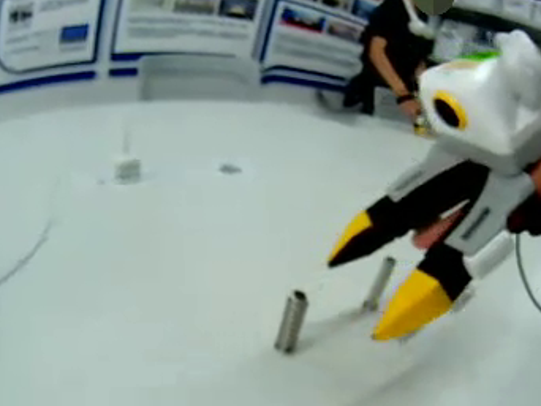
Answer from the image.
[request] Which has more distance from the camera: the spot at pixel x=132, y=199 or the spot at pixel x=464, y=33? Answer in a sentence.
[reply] Of the spot at pixel x=464, y=33 and the spot at pixel x=132, y=199, the one sitting further away is the spot at pixel x=464, y=33.
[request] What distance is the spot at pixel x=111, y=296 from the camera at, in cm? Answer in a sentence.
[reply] From the lens, the spot at pixel x=111, y=296 is about 26.7 centimetres away.
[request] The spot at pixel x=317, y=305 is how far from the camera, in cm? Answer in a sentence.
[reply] In camera coordinates, the spot at pixel x=317, y=305 has a depth of 29.9 centimetres.
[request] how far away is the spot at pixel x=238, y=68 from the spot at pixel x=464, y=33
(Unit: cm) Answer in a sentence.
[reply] The estimated distance from the spot at pixel x=238, y=68 to the spot at pixel x=464, y=33 is 305.6 centimetres.
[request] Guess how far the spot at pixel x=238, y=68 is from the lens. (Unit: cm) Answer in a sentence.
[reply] As far as I can tell, the spot at pixel x=238, y=68 is 110.4 centimetres from the camera.
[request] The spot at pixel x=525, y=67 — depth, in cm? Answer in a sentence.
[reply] The camera is separated from the spot at pixel x=525, y=67 by 13.1 centimetres.
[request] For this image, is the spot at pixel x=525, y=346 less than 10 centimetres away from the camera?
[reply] nope
